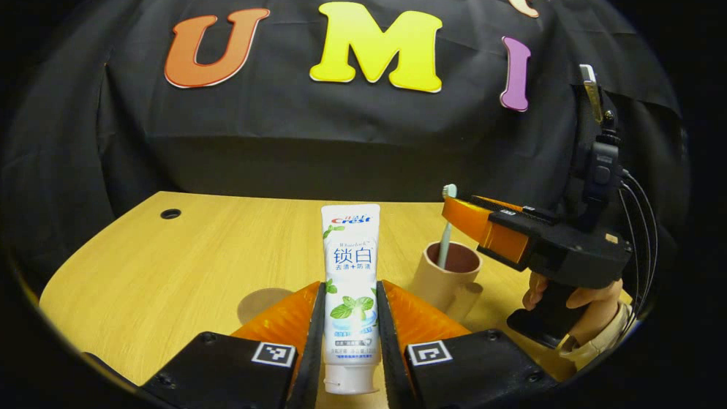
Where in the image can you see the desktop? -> x=181, y=272
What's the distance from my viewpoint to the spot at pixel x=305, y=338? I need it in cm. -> 8.5cm
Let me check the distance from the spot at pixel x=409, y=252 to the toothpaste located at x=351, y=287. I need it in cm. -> 29.8cm
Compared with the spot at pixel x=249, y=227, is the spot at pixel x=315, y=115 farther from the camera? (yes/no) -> yes
